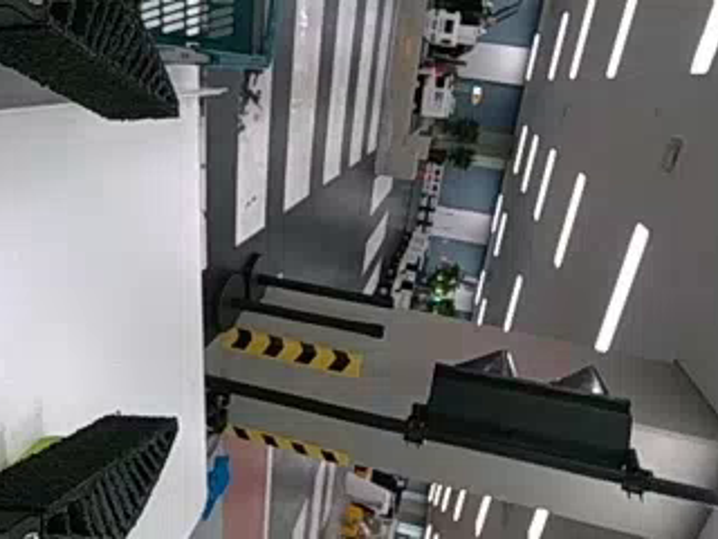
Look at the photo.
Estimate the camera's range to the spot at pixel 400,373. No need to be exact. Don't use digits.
Two hundred sixty-four centimetres.
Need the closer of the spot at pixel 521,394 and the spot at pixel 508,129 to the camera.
The spot at pixel 521,394.
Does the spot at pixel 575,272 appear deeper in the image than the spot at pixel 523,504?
Yes.
